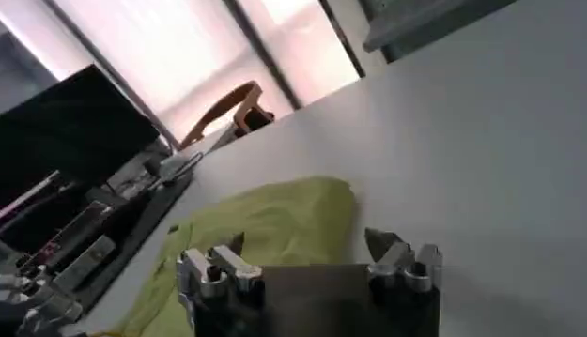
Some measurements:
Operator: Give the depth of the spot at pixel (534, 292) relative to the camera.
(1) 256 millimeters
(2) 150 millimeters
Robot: (2) 150 millimeters
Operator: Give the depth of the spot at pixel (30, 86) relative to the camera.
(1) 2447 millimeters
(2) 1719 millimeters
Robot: (1) 2447 millimeters
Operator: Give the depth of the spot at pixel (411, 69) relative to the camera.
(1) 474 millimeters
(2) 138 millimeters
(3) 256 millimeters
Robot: (1) 474 millimeters
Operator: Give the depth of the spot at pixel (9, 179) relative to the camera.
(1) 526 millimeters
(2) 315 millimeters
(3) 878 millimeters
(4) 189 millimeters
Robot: (3) 878 millimeters
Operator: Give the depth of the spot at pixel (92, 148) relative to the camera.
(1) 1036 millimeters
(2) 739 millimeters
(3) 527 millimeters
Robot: (1) 1036 millimeters
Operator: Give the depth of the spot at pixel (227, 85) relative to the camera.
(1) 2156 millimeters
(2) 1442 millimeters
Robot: (1) 2156 millimeters
